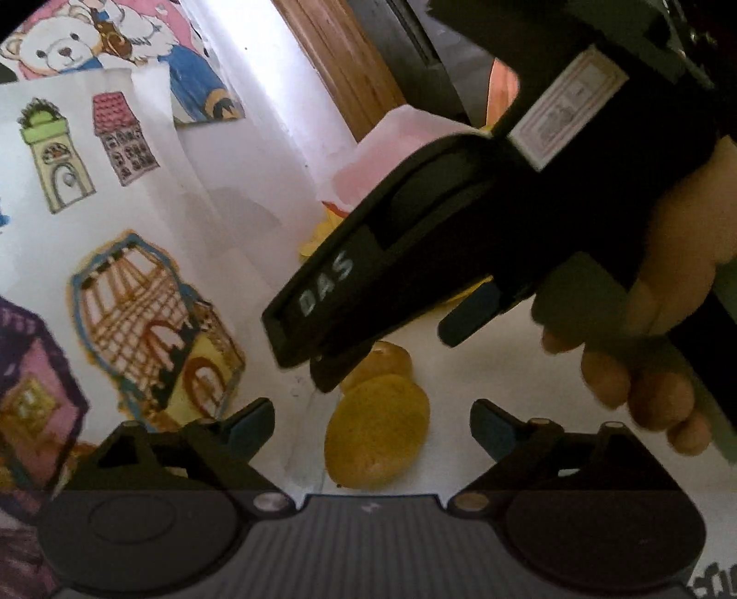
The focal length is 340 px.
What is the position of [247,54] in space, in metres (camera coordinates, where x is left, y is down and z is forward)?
(0.149, -0.321, 0.301)

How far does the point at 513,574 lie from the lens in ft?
0.119

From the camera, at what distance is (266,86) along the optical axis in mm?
327

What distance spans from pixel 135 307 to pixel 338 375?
0.304ft

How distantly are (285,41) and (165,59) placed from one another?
18.3 cm

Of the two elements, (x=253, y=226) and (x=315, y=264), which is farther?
(x=253, y=226)

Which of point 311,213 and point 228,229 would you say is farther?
point 311,213

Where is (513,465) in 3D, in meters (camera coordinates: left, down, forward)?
(-0.034, 0.035, 0.071)

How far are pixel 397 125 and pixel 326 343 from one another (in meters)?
0.262

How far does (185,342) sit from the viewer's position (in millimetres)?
141

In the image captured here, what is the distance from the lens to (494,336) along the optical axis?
0.777ft

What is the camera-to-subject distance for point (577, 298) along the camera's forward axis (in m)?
0.093

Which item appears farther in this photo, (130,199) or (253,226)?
(253,226)

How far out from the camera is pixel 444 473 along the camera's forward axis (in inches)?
6.68

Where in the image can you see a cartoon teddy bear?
(59,51)

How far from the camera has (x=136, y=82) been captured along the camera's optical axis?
14.0 cm

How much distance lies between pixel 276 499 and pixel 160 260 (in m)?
0.135

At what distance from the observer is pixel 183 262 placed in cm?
15.9
